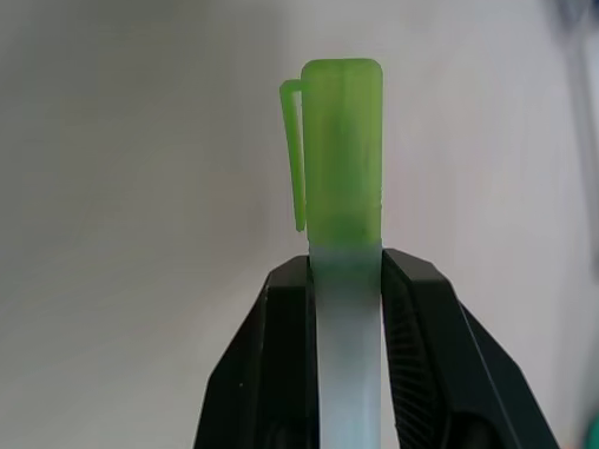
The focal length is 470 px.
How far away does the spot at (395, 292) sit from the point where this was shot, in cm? It's 8 centimeters away.
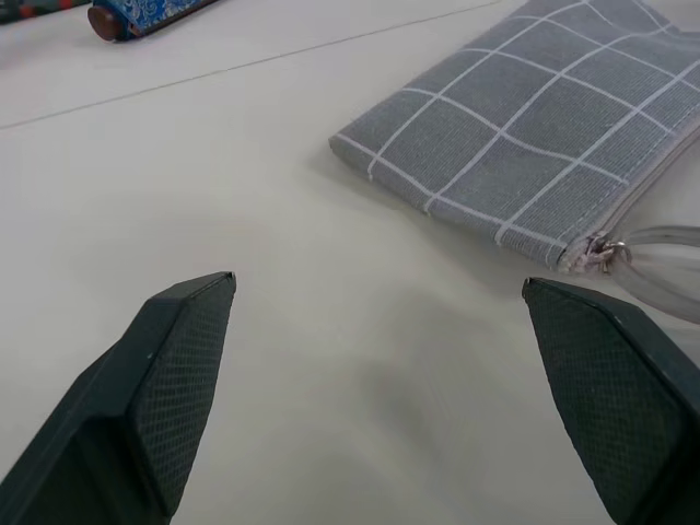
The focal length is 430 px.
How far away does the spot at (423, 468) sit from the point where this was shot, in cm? It's 11 centimeters away.
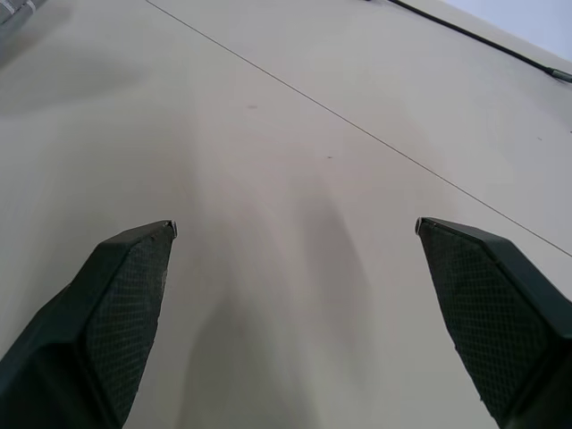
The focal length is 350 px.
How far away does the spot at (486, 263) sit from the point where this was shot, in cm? It's 7 centimeters away.
